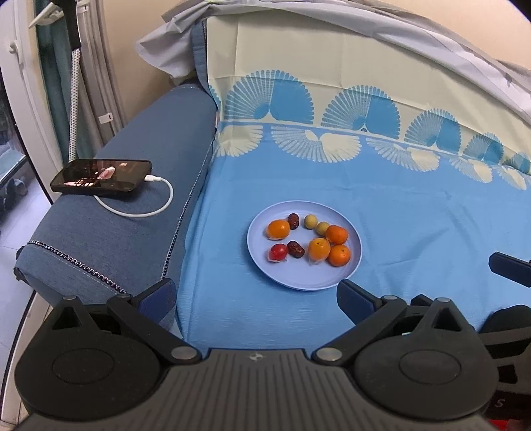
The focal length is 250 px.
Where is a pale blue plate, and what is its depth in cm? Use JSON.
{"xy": [299, 280], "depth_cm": 37.9}
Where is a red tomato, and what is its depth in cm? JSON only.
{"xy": [278, 252], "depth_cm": 38.7}
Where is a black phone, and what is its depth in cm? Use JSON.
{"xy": [101, 177], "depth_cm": 29.2}
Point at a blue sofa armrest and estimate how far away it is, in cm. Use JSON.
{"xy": [139, 212], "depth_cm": 29.4}
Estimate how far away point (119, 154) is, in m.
0.360
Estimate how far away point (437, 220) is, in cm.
47.0
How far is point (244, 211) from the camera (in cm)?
49.3
